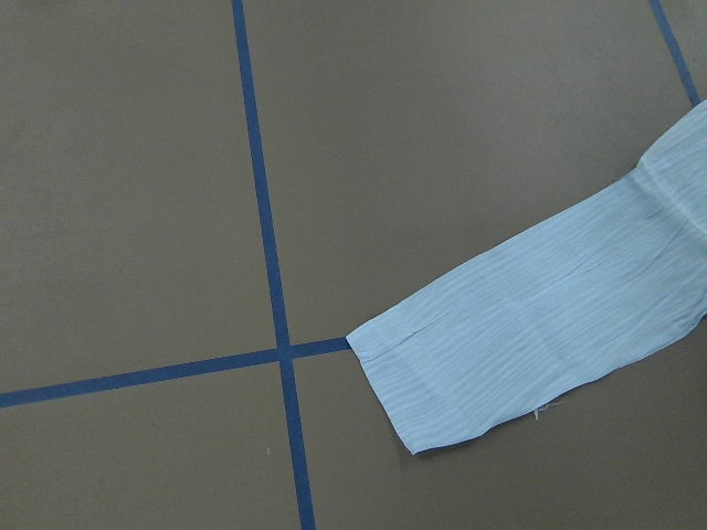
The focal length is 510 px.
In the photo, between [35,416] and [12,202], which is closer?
[35,416]

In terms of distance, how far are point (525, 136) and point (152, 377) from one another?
14.29 inches

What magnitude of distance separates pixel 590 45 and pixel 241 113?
329 mm

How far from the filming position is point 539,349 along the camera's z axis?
0.394 meters

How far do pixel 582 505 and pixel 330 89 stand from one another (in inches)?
15.17

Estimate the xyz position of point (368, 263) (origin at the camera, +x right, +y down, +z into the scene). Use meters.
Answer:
(0.011, -0.004, 0.411)

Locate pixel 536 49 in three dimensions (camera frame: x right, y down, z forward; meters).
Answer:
(0.169, -0.203, 0.475)

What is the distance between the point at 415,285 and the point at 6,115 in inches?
14.64

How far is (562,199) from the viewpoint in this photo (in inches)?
17.16

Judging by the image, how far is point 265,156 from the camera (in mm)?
433

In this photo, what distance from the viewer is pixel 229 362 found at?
38.3 cm

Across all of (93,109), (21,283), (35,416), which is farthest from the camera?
(93,109)

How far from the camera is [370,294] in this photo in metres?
0.404

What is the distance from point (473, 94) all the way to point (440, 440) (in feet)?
0.972

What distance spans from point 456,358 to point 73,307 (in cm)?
29.3

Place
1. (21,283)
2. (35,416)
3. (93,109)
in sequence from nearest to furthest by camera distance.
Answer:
(35,416) → (21,283) → (93,109)

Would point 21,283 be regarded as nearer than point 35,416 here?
No

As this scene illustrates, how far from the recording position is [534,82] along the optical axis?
1.526 feet

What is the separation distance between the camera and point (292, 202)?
422mm

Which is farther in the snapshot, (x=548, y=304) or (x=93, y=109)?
(x=93, y=109)

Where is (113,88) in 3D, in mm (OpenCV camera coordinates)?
(-208, -155, 444)

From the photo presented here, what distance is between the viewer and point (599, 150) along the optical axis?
45.0 cm

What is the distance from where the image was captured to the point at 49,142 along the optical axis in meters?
0.427
